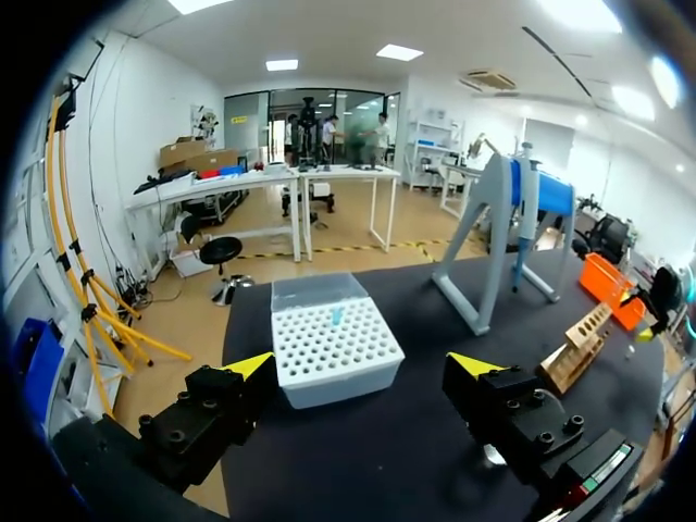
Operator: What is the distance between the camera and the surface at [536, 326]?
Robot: 34.5 centimetres or so.
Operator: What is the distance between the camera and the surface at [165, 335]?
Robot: 111.4 centimetres or so.
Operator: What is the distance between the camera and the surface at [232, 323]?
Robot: 32.4 centimetres or so.
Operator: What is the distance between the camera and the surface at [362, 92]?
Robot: 443.0 centimetres or so.
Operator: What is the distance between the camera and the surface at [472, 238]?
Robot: 257.3 centimetres or so.
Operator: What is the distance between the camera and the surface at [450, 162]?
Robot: 438.5 centimetres or so.
